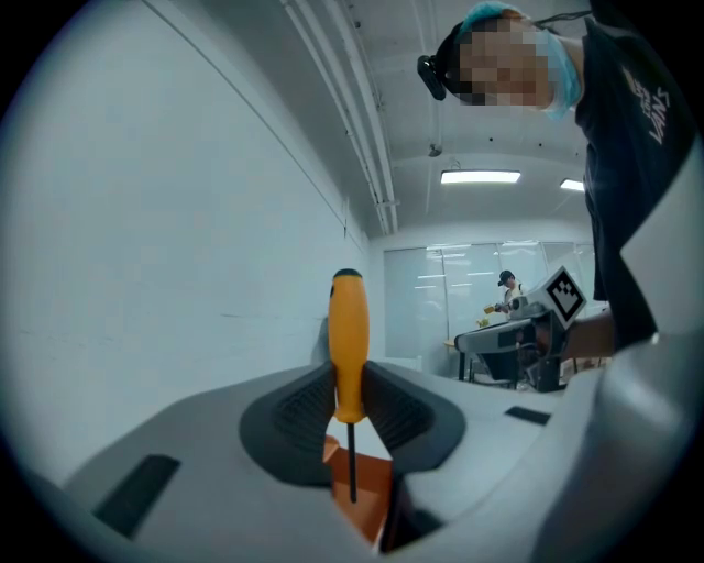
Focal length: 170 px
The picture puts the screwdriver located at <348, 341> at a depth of 0.1 metres.
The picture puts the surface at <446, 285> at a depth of 2.7 metres.
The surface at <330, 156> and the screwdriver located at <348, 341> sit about 2.2 metres from each other.
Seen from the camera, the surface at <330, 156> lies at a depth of 1.7 metres.
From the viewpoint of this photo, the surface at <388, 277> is 3.1 metres away.
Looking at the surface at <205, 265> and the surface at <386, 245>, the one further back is the surface at <386, 245>.
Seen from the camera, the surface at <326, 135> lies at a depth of 1.6 metres.
